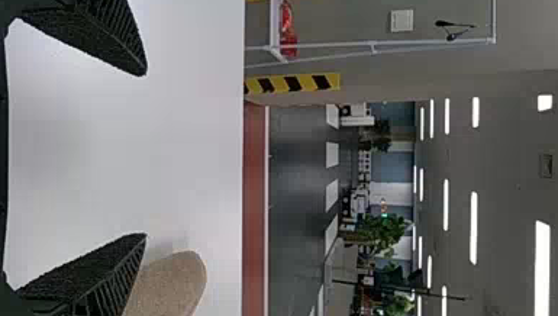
Of the point at (292, 63) and the point at (493, 161), the camera is closer to the point at (292, 63).
The point at (497, 196) lies at roughly 4.6 m from the camera.
Along the camera's viewing axis, the point at (528, 171) is 3.7 m out.
As for the point at (338, 71) and the point at (503, 139), the farther away is the point at (503, 139).
The point at (274, 103) has a depth from the camera of 2.7 m.
